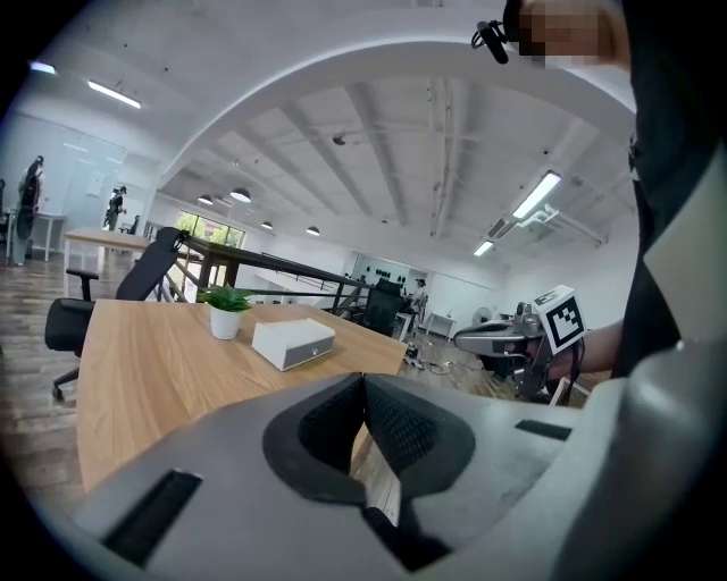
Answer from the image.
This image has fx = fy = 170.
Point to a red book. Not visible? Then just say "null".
null
